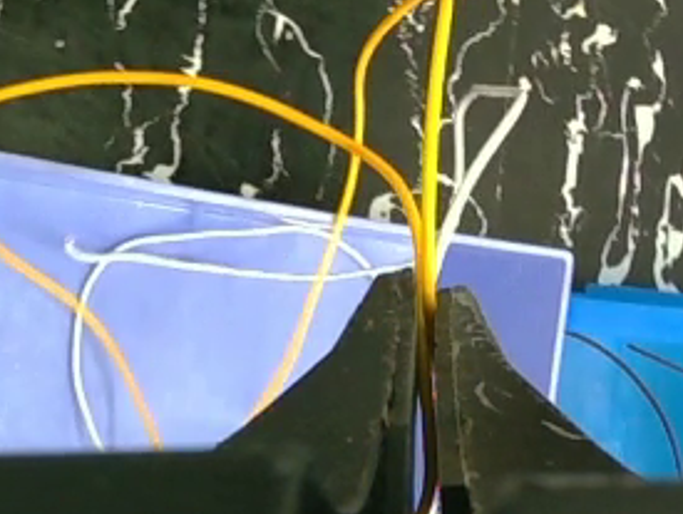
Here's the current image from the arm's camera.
> The spot at pixel column 227, row 391 is how far from the camera in centimeters?
32.6
> Depth estimate for the spot at pixel column 425, row 296, please. (Unit: centimeters)
13.8
> I need to know: is the spot at pixel column 244, row 247 nearer the camera than the spot at pixel column 497, row 95 is?
Yes
> how far is it the spot at pixel column 679, row 234 to the spot at pixel column 227, row 391
(Unit: centimeters)
24.9
